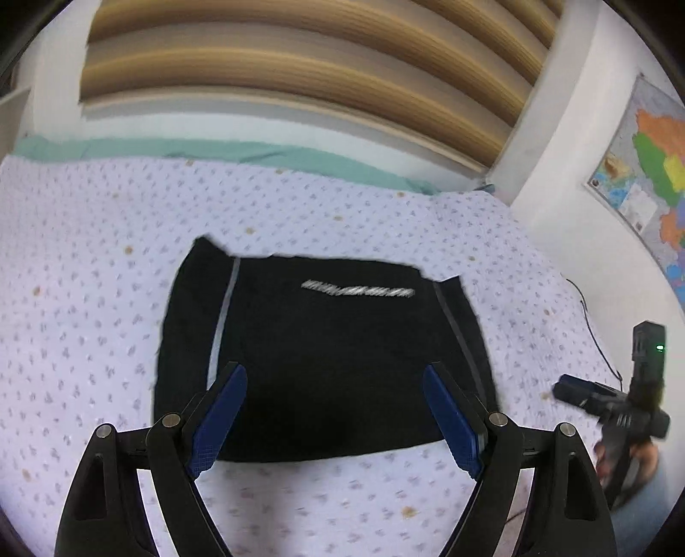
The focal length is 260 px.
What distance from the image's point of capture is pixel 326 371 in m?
0.35

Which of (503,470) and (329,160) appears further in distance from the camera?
(329,160)

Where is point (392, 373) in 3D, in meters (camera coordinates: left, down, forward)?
(-0.081, 0.126, 0.371)

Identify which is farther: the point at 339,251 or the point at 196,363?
the point at 339,251

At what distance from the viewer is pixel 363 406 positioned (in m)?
0.33

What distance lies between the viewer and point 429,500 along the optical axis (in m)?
0.27

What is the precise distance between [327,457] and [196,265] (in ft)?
1.17

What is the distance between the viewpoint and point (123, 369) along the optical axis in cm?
26.2

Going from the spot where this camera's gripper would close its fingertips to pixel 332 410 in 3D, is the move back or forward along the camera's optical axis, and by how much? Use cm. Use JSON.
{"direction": "forward", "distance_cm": 18.7}

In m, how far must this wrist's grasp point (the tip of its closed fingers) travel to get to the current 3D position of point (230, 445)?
0.24

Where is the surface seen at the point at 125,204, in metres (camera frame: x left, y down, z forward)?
(0.483, -0.192, 0.428)

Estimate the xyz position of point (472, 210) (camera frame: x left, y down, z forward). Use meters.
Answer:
(-0.390, -0.226, 0.667)

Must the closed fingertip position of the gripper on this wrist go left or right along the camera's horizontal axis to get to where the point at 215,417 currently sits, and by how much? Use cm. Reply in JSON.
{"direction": "left", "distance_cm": 4.2}

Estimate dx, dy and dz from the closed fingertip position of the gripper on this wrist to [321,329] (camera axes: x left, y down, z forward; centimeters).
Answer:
(2.5, 2.7, 26.2)

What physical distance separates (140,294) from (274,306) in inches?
9.21

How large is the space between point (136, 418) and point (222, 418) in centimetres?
29.1

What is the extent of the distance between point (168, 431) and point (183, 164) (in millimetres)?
679

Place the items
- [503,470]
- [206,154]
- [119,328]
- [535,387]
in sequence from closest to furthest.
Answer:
[503,470], [119,328], [535,387], [206,154]

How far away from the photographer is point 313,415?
0.31 meters

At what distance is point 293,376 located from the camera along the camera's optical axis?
33.2 centimetres

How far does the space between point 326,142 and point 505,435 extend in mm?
799

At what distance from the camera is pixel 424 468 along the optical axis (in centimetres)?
30.3

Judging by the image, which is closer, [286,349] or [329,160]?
[286,349]

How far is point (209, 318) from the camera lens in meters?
0.35

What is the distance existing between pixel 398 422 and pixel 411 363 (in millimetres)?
100

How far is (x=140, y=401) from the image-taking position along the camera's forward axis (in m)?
0.25

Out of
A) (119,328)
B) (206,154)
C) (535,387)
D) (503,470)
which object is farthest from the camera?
(206,154)
